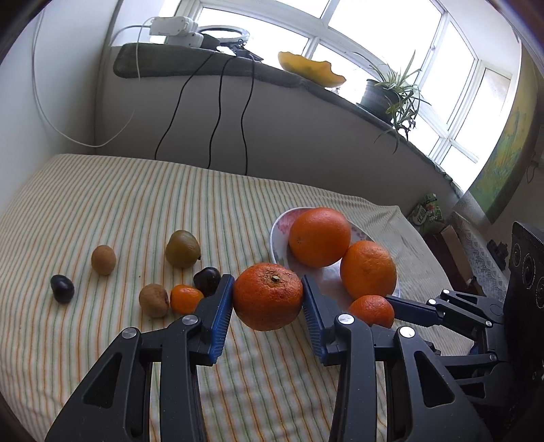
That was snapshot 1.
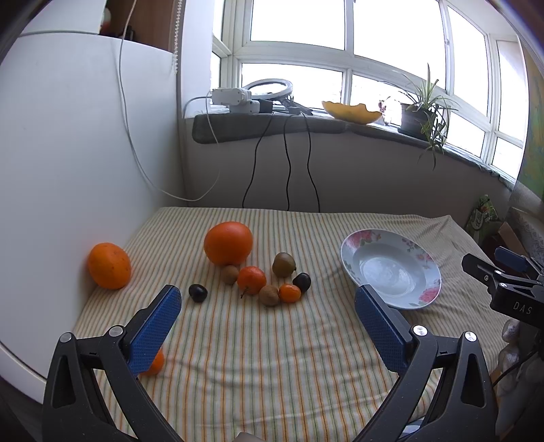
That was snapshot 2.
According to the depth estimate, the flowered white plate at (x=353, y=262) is 293 mm from the camera.
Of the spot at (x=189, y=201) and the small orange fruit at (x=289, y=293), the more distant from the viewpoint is the spot at (x=189, y=201).
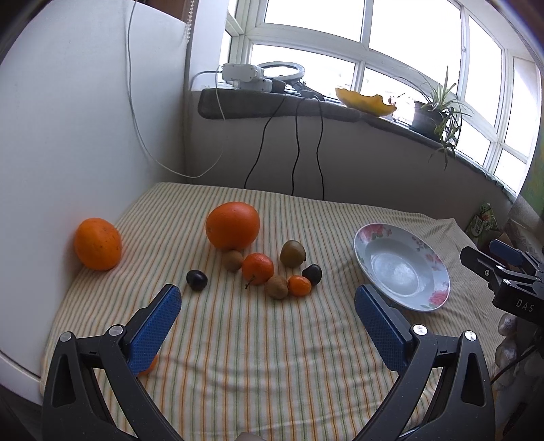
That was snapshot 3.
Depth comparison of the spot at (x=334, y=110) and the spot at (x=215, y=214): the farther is the spot at (x=334, y=110).
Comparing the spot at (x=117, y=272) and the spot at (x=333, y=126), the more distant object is the spot at (x=333, y=126).
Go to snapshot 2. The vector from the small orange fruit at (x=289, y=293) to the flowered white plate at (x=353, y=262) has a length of 114 mm.
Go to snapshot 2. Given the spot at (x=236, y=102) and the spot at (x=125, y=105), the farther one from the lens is the spot at (x=236, y=102).
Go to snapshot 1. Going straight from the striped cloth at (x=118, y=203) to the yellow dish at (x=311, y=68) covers 465 mm.
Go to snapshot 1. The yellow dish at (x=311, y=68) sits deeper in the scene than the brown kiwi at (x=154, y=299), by 240 mm.
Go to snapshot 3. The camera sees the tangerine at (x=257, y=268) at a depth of 229 mm.
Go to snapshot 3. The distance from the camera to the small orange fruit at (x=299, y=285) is 226 mm.
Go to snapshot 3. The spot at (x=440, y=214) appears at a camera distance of 618 mm.
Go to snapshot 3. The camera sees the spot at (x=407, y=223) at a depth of 399 mm.
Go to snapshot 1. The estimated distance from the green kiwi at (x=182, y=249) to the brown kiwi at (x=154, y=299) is 54 mm.
